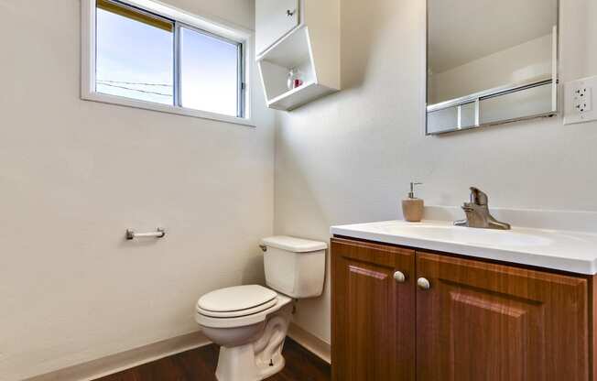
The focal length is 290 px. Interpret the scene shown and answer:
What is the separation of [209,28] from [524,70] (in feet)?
6.35

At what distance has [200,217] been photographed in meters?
1.98

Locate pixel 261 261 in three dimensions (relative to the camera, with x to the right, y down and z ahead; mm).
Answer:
(-287, 550, 2260)

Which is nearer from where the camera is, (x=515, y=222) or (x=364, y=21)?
(x=515, y=222)

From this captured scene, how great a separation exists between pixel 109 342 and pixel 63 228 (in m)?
0.70

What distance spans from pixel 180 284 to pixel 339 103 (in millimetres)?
1522

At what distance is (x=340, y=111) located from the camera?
1.72 metres

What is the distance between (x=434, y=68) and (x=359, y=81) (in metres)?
0.43

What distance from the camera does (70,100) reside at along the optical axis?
5.12 ft

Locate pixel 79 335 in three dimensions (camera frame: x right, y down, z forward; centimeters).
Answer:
(-119, 79, 158)

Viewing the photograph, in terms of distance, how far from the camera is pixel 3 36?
1409 mm

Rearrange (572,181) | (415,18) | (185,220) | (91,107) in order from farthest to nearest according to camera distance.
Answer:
(185,220) → (91,107) → (415,18) → (572,181)

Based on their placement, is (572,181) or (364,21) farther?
(364,21)

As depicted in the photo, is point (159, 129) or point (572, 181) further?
point (159, 129)

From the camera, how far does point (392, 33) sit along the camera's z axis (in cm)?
145

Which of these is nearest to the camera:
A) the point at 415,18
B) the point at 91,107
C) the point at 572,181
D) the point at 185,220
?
the point at 572,181

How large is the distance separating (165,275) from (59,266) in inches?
21.1

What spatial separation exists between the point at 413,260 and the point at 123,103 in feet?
5.75

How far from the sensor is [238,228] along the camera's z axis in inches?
84.3

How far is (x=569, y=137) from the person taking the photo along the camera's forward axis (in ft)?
3.06

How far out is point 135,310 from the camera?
1.74m

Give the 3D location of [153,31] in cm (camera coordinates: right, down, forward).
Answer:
(-96, -105, 193)

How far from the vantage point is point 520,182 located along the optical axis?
1.03 meters
